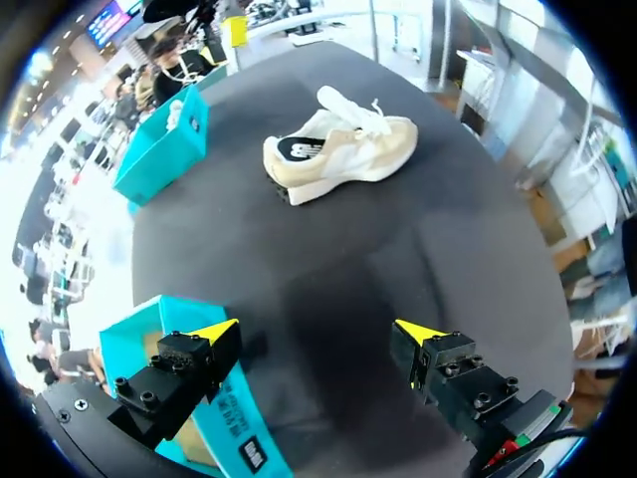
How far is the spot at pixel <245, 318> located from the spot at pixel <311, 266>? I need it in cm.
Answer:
approx. 14.2 centimetres
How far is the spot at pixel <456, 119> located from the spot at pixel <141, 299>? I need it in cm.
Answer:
approx. 92.1 centimetres
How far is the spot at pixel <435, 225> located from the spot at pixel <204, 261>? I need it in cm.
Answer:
approx. 43.1 centimetres
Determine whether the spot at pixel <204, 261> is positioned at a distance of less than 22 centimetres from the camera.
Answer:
no
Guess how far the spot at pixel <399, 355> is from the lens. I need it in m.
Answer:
approx. 0.086 metres
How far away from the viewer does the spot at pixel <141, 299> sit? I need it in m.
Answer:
approx. 0.390 metres
